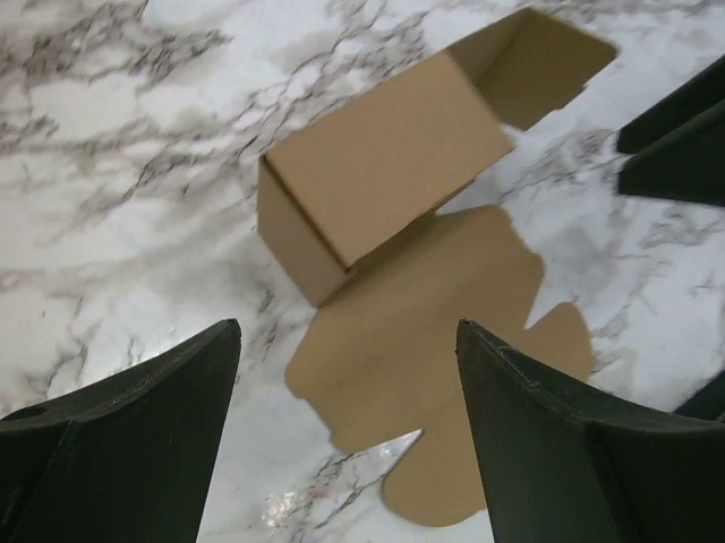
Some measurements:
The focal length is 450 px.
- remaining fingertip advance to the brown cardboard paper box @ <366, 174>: 0.073 meters
